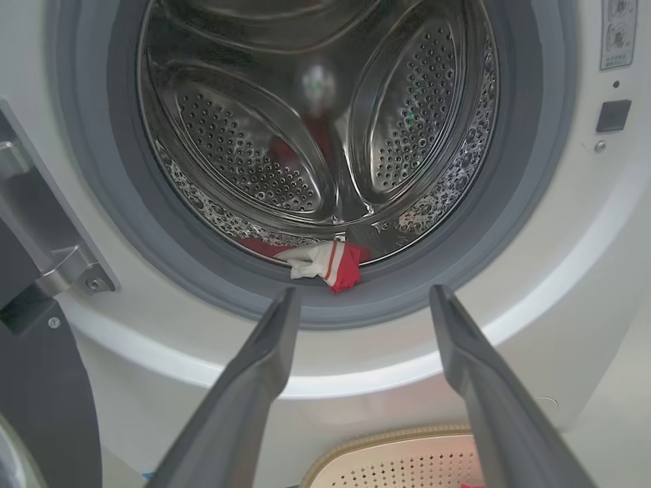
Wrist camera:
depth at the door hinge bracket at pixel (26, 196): 19.9 cm
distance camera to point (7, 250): 18.4 cm
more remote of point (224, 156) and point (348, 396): point (224, 156)
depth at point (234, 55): 46.4 cm
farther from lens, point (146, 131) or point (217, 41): point (217, 41)
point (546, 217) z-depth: 24.0 cm
